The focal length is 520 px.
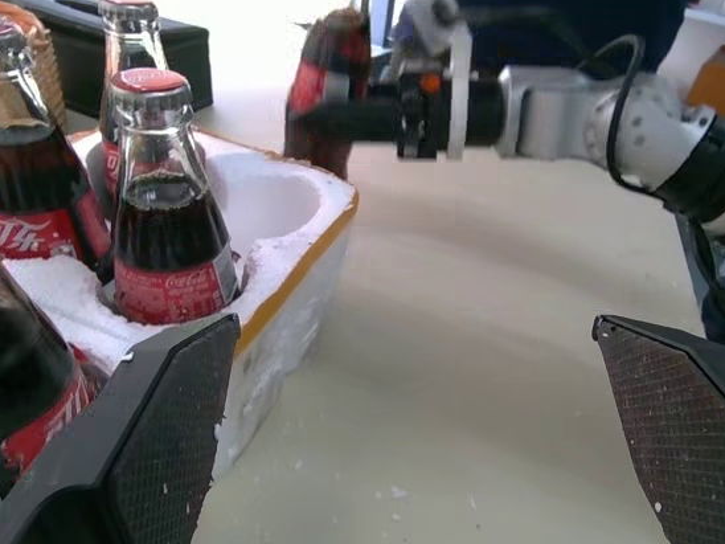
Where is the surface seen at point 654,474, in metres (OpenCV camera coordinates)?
(0.046, 0.032, 0.080)

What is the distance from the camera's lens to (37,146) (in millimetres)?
230

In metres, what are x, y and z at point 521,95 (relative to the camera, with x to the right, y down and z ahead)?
(0.102, -0.113, 0.336)

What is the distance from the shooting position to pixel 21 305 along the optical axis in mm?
149

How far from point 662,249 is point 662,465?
0.502 m

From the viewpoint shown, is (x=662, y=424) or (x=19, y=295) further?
(x=19, y=295)

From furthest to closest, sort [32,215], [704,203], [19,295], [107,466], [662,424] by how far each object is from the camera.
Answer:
[704,203] > [32,215] > [19,295] > [662,424] > [107,466]

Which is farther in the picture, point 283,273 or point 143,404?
point 283,273

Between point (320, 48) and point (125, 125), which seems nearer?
point (125, 125)

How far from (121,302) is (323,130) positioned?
0.607ft

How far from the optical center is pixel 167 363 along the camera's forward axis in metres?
0.075

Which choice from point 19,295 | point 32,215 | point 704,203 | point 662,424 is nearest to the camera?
point 662,424

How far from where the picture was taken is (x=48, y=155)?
9.19 inches

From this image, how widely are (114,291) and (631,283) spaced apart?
1.351 feet

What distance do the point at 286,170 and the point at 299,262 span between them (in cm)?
8.7

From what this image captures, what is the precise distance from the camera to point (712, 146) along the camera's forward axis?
31.5 cm

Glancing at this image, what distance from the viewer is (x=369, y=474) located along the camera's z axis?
275 millimetres

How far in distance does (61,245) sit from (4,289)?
11.1 centimetres

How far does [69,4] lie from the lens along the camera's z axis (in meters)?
0.602

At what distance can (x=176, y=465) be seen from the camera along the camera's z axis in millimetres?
71

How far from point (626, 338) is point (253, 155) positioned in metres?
0.280

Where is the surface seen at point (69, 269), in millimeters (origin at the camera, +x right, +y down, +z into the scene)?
(-132, -1, 235)

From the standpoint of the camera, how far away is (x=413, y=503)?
265mm
